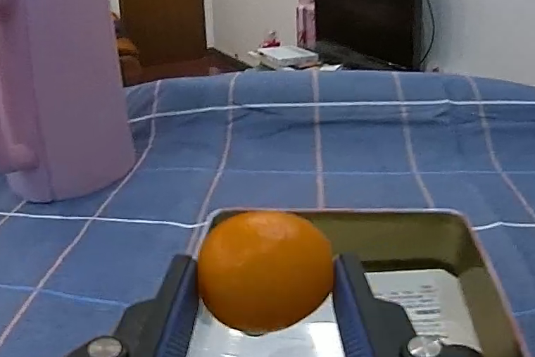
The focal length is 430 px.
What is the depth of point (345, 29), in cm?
197.1
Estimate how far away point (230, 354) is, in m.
0.200
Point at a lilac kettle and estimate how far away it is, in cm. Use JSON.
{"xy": [36, 36], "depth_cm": 30.2}
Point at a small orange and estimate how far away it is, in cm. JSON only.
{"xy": [267, 272], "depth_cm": 10.6}
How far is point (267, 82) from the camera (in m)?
0.459
